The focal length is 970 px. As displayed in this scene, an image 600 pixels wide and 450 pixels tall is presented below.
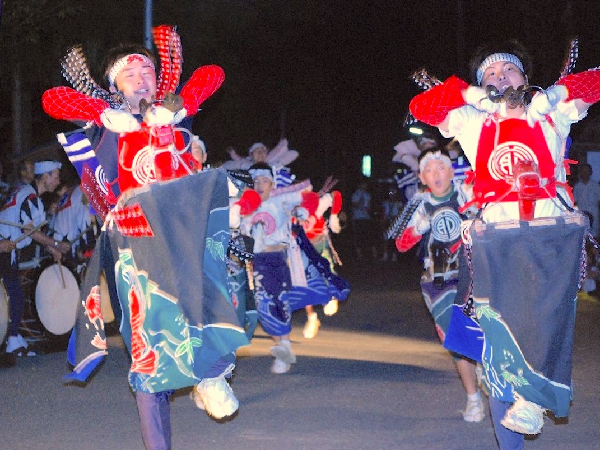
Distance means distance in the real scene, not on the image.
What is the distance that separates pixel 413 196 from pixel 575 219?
2.32 m

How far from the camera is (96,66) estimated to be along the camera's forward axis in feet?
41.2

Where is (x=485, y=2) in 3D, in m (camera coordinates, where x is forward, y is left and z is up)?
(24.51, -4.69, 5.61)

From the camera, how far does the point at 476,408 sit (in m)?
6.26

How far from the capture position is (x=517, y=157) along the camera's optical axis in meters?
4.32

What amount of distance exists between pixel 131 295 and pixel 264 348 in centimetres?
523

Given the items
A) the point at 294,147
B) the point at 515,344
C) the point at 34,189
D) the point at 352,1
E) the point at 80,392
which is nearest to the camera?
the point at 515,344

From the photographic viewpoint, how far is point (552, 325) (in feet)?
14.0

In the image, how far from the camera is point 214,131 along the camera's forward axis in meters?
19.0

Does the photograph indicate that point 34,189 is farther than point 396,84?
No

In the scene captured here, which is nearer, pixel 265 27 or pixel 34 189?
pixel 34 189

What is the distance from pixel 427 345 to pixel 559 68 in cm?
844

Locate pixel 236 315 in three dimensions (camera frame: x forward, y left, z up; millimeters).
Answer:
(4485, 295, -416)

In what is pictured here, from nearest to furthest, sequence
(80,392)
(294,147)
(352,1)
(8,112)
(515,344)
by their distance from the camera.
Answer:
(515,344), (80,392), (8,112), (352,1), (294,147)

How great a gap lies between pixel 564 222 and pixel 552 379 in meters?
0.70

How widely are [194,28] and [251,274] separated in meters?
7.19

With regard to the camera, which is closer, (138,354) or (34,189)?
(138,354)

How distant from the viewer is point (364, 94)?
120ft

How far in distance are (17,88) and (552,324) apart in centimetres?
1017

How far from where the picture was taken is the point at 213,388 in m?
4.47

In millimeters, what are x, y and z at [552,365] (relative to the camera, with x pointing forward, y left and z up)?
(4304, -1116, -623)

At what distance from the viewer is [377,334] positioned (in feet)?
34.6

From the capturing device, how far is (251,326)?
770 centimetres
